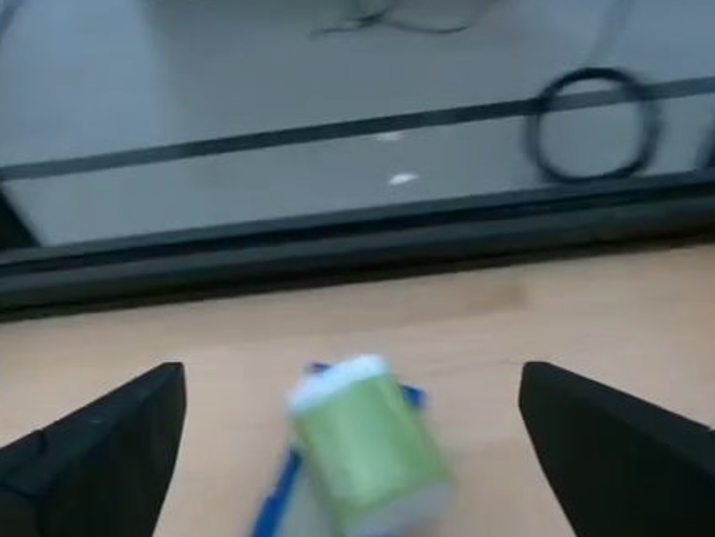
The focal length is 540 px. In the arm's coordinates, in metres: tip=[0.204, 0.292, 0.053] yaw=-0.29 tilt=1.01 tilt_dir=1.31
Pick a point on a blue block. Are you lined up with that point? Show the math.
Blue block: pixel (270, 531)
Going straight down, the gripper lands at: (349, 417)
Gap right in the picture ≈ -0.021 m
Gap up in the picture ≈ -0.017 m
Picture right, in the arm's axes = (cos(yaw), sin(yaw)) = (cos(-0.29), sin(-0.29)) = (0.958, -0.286)
Picture up, in the arm's axes = (-sin(yaw), cos(yaw)) = (0.286, 0.958)
Move = gap right * picture right + gap up * picture up = -0.021 * (0.958, -0.286) + (-0.017) * (0.286, 0.958) = (-0.025, -0.010) m
New position = tip + move = (0.204, 0.292) + (-0.025, -0.010) = (0.179, 0.282) m
Distance to move = sqrt((-0.025)^2 + (-0.010)^2) = 0.027 m
Lined up (within 0.02 m)? 0.027 >= 0.02, so no
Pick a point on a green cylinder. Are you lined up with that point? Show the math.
Green cylinder: pixel (372, 461)
Going straight down, the gripper lands at: (349, 417)
Gap right in the picture ≈ 0.004 m
Gap up in the picture ≈ -0.010 m
Picture right, in the arm's axes = (cos(yaw), sin(yaw)) = (cos(-0.29), sin(-0.29)) = (0.958, -0.286)
Picture up, in the arm's axes = (-sin(yaw), cos(yaw)) = (0.286, 0.958)
Move = gap right * picture right + gap up * picture up = 0.004 * (0.958, -0.286) + (-0.010) * (0.286, 0.958) = (0.001, -0.011) m
New position = tip + move = (0.204, 0.292) + (0.001, -0.011) = (0.205, 0.281) m
Distance to move = sqrt(0.001^2 + (-0.011)^2) = 0.011 m
Lined up (within 0.02 m)? 0.011 < 0.02, so yes
